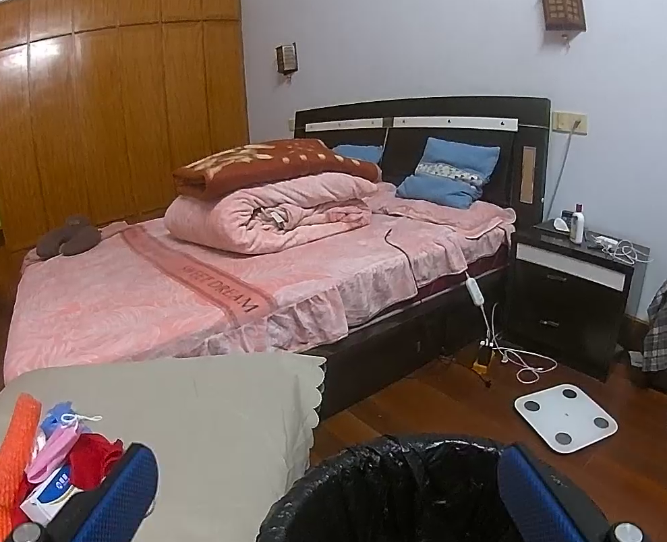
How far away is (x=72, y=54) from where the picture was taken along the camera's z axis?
246.4 cm

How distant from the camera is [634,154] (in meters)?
1.30

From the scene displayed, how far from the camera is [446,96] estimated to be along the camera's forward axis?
6.458ft

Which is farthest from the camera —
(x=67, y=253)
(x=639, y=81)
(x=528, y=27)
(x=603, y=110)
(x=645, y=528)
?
(x=67, y=253)

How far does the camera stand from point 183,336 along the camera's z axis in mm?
906

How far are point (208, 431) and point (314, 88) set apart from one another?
2769 millimetres

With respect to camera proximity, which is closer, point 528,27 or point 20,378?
point 20,378

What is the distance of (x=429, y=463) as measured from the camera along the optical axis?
1.281ft

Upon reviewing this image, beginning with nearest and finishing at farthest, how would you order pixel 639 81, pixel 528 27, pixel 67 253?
pixel 639 81
pixel 528 27
pixel 67 253

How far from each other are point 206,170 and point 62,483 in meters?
1.09

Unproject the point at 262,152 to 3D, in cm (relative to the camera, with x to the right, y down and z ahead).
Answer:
(-27.2, -46.7, 154.4)

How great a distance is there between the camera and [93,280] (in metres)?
1.27

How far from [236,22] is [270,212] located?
2904 mm

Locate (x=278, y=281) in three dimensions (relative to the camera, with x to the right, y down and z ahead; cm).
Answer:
(-15.2, 2.8, 115.0)

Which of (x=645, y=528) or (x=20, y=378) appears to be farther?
(x=645, y=528)

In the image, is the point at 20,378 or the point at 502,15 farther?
the point at 502,15

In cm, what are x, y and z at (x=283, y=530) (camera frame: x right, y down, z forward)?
(-4.2, 21.5, 29.4)

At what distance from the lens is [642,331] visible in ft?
4.49

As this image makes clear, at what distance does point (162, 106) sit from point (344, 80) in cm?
159.6

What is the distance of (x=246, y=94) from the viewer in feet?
11.56

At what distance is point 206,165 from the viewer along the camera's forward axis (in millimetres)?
1421

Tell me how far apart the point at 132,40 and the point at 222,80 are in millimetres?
923

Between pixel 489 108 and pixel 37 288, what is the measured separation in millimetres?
2070
